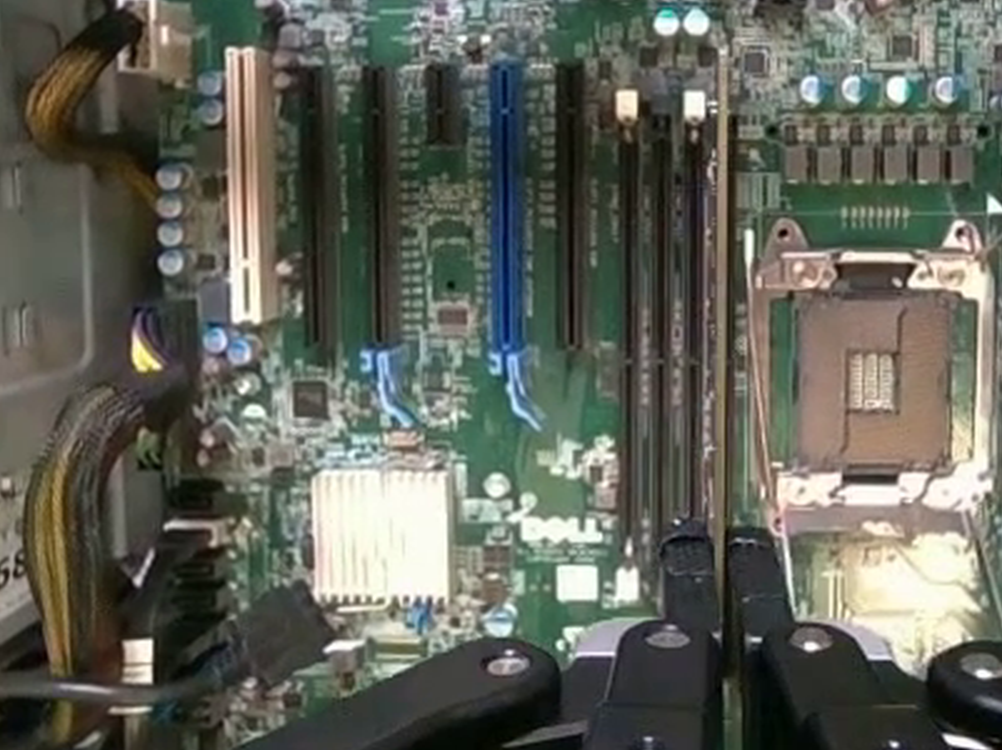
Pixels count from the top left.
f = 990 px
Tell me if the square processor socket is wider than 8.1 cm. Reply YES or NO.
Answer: NO
